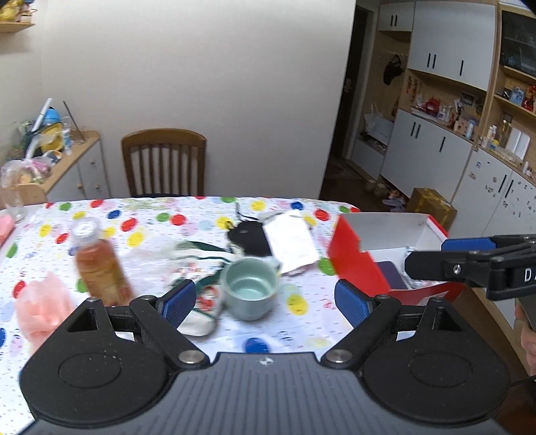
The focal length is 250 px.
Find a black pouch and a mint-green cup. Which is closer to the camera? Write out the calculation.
Black pouch: at (251, 237), depth ≈ 53.1 cm
Mint-green cup: at (249, 291), depth ≈ 42.7 cm
Compare the depths: 42.7 < 53.1
Closer: mint-green cup
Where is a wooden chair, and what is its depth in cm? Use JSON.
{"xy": [164, 164], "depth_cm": 121.7}
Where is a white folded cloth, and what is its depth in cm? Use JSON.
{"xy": [291, 241], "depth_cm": 50.5}
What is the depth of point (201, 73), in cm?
101.3
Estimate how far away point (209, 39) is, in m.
0.92
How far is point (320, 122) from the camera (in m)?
1.31
